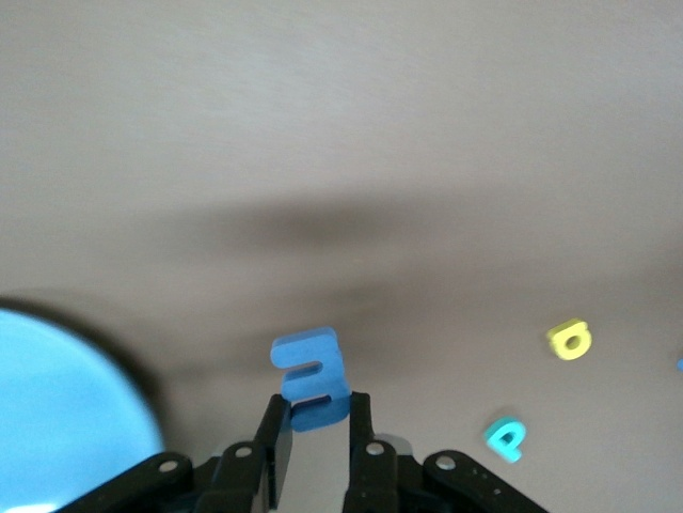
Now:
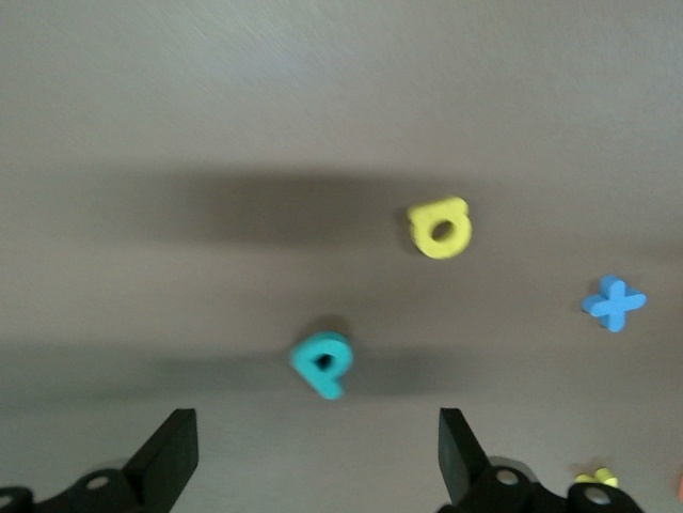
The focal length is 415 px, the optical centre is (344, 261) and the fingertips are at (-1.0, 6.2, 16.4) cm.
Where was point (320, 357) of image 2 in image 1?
[505, 435]
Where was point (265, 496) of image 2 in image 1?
out of view
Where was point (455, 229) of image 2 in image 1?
[580, 339]
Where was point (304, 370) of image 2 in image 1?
[497, 445]
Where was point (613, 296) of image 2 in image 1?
out of view
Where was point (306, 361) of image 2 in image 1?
[498, 439]
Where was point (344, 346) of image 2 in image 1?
[519, 425]
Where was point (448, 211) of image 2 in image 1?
[575, 329]
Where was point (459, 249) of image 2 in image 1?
[584, 351]
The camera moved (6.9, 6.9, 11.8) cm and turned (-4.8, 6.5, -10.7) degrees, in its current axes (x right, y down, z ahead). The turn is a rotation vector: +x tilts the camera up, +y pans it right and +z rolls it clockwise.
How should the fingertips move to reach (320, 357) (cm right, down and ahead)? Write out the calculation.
Same point in image 1: (505, 435)
Lens distortion: small
With the camera's turn undone = (505, 435) rotated by (4.8, -6.5, 10.7) degrees = (420, 411)
Disparity in x = 420 − 320 = 100 px
Pixels from centre = 420 − 344 = 76 px
Depth = (focal length × move right − pixels from centre × move ahead) / disparity = (415 × 6.9 − 76 × 11.8) / 100 = (2863.5 − 896.8) / 100 = 1966.7 / 100 = 19.7 cm
Right of the camera = (x − centre x) × depth / focal length = (320 − 344) × 19.7 / 415 = -1.1 cm
Down from the camera = (y − centre y) × depth / focal length = (357 − 261) × 19.7 / 415 = 4.6 cm
Offset = (right, down, depth) − fingertips = (-1.1, 4.6, 19.7) − (-1.0, 6.2, 16.4) = (-0.1, -1.6, 3.3) cm
Between the fingers? no
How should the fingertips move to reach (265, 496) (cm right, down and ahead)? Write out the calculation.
Same point in image 1: out of view, so can't triangulate
Estimated depth ≈ 22.7 cm
Right of the camera ≈ -4.4 cm
Down from the camera ≈ 13.0 cm
Offset = (right, down, depth) − fingertips = (-4.4, 13.0, 22.7) − (-1.0, 6.2, 16.4) = (-3.4, 6.8, 6.3) cm
Between the fingers? no
